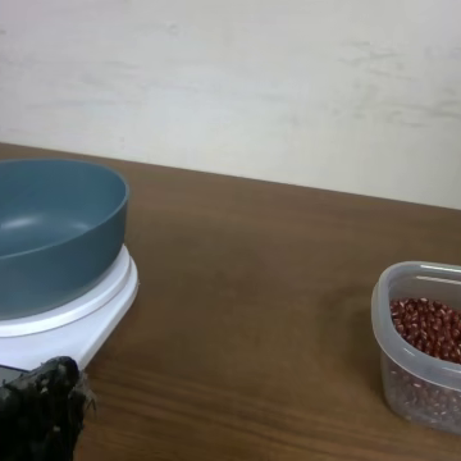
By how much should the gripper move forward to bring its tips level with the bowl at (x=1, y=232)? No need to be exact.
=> 10in.
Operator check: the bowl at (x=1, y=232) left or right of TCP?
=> Left.
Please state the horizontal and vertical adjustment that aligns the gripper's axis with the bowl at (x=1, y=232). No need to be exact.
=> 10in to the left / 3in down.
